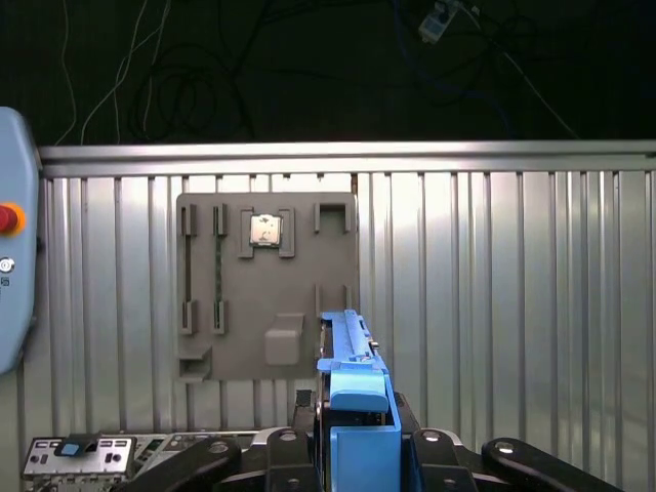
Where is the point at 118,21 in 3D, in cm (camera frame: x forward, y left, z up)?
(131.5, 68.8, 75.6)

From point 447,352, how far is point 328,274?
0.565 feet

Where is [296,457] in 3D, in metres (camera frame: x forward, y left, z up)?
(0.096, 0.007, -0.049)

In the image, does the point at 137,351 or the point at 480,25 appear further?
the point at 480,25

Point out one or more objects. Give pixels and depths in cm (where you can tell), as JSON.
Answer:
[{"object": "grey fixture plate", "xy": [268, 297], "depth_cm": 46.9}, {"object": "ribbed table", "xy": [513, 309], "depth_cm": 48.9}, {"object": "disk", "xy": [347, 343]}]

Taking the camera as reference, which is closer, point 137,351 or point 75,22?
point 137,351

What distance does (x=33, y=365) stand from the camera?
1.552 ft

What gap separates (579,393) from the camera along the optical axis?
1.611 feet

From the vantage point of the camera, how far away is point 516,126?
1.344 meters

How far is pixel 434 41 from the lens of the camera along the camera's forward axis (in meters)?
1.328

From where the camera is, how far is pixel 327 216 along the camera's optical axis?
1.553 feet

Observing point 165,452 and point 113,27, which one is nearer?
point 165,452

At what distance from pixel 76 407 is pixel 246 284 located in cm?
25.3

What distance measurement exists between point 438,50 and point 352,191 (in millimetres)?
1083

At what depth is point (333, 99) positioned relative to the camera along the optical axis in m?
1.321

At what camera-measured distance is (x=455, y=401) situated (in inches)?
19.16

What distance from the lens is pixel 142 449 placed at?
0.430 m

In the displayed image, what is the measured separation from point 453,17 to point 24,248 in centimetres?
139.2
